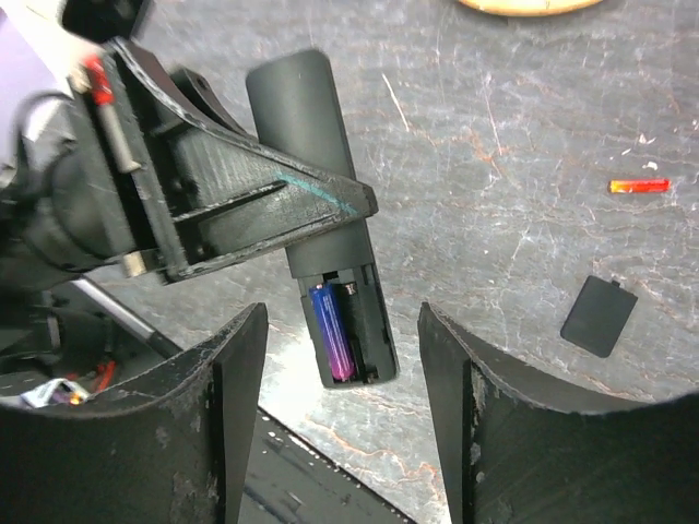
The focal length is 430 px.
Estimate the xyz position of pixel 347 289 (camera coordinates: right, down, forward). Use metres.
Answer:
(0.000, 0.012, 0.191)

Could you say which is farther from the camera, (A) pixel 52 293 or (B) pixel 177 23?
(B) pixel 177 23

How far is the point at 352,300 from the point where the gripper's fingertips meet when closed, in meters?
0.04

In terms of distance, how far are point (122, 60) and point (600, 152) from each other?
0.37 metres

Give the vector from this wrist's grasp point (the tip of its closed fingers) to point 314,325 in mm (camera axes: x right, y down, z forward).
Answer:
(-13, 11, 46)

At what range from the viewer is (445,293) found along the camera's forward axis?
36.7cm

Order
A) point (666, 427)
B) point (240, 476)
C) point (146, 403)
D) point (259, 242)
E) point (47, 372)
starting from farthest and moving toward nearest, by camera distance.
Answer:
1. point (47, 372)
2. point (259, 242)
3. point (240, 476)
4. point (146, 403)
5. point (666, 427)

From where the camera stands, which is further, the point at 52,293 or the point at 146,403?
the point at 52,293

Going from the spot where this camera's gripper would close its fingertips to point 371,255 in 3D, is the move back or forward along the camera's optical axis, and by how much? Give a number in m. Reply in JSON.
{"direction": "forward", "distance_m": 0.041}

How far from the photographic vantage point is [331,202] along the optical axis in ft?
0.58

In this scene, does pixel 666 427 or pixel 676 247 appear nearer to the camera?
pixel 666 427

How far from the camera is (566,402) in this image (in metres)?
0.07

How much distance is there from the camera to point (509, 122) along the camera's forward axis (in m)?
0.39

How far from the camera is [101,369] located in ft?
1.32

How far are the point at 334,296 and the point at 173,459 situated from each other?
12.7 centimetres

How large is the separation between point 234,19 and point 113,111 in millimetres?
379

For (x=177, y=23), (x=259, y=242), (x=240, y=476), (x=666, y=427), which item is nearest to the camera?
(x=666, y=427)

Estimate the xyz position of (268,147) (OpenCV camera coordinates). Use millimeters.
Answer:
(-33, -48, 178)

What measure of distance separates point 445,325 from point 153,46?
21.10 inches

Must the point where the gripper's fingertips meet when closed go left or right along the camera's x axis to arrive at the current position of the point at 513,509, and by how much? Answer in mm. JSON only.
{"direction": "right", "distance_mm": 31}

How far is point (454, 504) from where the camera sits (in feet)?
0.34

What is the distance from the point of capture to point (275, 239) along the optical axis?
0.18 meters

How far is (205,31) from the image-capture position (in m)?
0.49

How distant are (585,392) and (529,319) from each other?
0.29 metres

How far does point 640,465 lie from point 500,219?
349 millimetres

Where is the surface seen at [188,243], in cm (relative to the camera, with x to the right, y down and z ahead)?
(-6.7, -0.8, 18.0)

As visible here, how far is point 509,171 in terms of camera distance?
379mm
